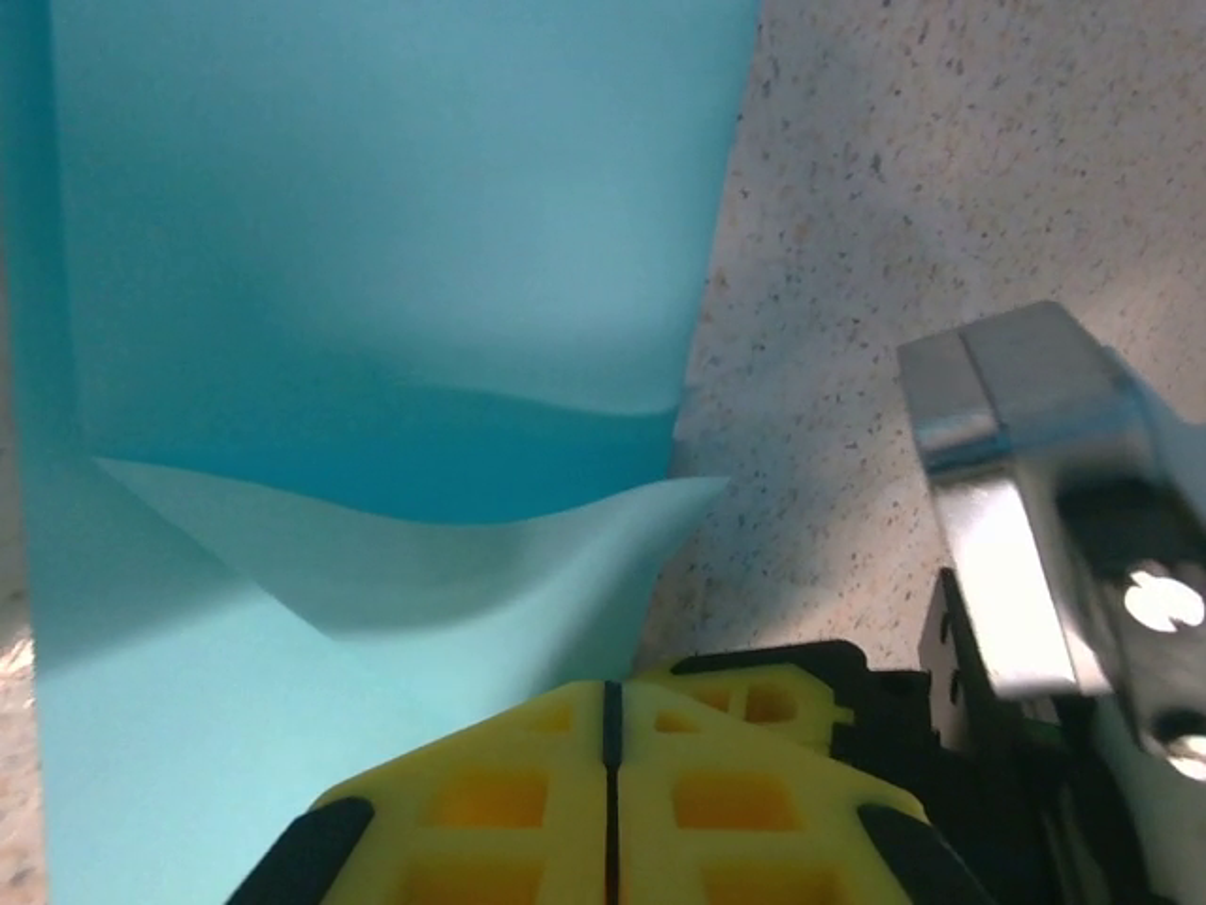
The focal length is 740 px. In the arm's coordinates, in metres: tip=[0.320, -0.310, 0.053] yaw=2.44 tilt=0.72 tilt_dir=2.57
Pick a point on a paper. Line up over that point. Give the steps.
Paper: at (358, 263)
Spot straight below the gripper: (462, 593)
Offset right in the image: about -0.009 m
Offset up in the image: about 0.054 m
Image right, in the arm's axes = (cos(yaw), sin(yaw)) = (cos(2.44), sin(2.44)) = (-0.764, 0.645)
Image up, in the arm's axes = (-sin(yaw), cos(yaw)) = (-0.645, -0.764)
Move = offset right * image right + offset up * image up = -0.009 * (-0.764, 0.645) + 0.054 * (-0.645, -0.764) = (-0.028, -0.047) m
New position = tip + move = (0.320, -0.310) + (-0.028, -0.047) = (0.292, -0.357) m
Distance to move = sqrt((-0.028)^2 + (-0.047)^2) = 0.055 m
Lined up before moving (within 0.02 m)? 0.055 >= 0.02, so no
